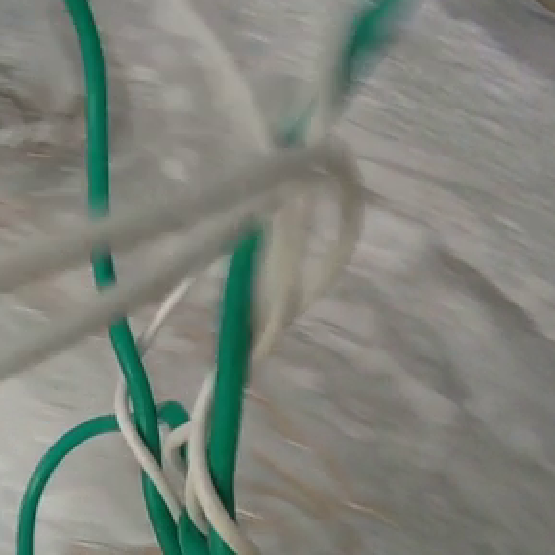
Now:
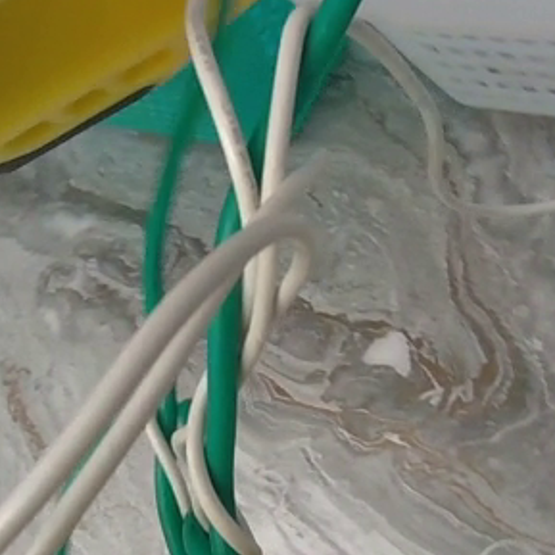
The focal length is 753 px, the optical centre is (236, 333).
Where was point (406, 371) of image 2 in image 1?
out of view
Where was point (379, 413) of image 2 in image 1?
out of view
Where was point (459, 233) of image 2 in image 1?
out of view
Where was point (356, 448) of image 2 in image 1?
out of view
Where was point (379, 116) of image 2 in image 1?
out of view
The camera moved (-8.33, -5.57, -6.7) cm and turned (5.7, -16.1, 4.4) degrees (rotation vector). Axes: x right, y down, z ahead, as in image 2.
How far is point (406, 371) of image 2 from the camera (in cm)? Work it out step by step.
In image 1: out of view, so can't triangulate
Estimated depth: about 30.4 cm
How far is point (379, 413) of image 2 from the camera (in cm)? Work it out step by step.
In image 1: out of view, so can't triangulate
Estimated depth: about 30.2 cm
